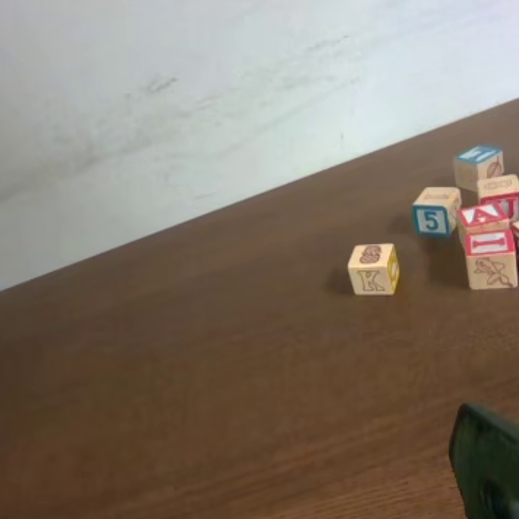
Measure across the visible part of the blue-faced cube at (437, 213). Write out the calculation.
True size ≈ 4.1 cm
Edge pixels: (437, 187), (437, 236)
Apparent size = 236 − 187 = 49 px
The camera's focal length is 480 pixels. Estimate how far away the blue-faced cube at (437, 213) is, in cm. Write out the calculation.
Depth = focal length × true size ÷ apparent size = 480 × 4.1 ÷ 49 = 40.2 cm
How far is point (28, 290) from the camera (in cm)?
64.0
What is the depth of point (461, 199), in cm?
40.0
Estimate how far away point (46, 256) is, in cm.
65.4
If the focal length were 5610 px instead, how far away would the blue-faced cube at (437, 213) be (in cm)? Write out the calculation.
Depth = focal length × true size ÷ apparent size = 5610 × 4.1 ÷ 49 = 469.4 cm
